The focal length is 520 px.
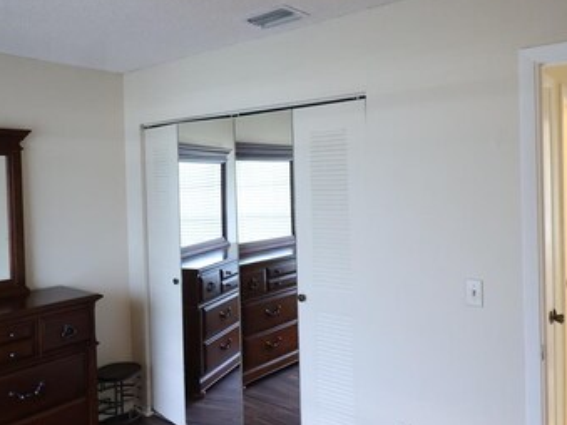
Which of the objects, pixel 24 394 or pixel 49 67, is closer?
pixel 24 394

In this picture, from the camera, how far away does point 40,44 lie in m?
2.89

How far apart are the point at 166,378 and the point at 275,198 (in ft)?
5.22

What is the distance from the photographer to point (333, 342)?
2640 millimetres

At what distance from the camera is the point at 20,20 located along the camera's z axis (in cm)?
248

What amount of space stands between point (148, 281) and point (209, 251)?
731 millimetres

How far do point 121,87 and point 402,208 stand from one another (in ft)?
7.69

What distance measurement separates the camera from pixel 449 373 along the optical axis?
223cm

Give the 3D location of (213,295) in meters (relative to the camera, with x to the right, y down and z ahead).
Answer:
(-0.43, 0.50, 3.18)

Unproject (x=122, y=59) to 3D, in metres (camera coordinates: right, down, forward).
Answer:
(-1.02, -0.98, 3.26)

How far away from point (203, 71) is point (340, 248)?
141cm

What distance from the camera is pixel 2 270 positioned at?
308cm

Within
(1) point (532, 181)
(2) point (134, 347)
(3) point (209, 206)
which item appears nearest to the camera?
(1) point (532, 181)

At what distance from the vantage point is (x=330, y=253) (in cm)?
262

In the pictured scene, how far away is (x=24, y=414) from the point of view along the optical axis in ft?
9.01

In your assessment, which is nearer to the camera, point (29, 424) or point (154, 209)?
point (29, 424)

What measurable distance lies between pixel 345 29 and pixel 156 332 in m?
2.37

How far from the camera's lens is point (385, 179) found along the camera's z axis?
2371 millimetres

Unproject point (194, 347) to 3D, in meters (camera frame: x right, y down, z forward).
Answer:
(-0.57, 0.86, 3.31)

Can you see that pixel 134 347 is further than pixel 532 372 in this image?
Yes

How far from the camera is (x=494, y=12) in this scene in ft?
6.70

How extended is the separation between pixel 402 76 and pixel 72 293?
7.36 ft

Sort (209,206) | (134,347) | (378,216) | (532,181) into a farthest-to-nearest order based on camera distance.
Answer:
1. (134,347)
2. (209,206)
3. (378,216)
4. (532,181)
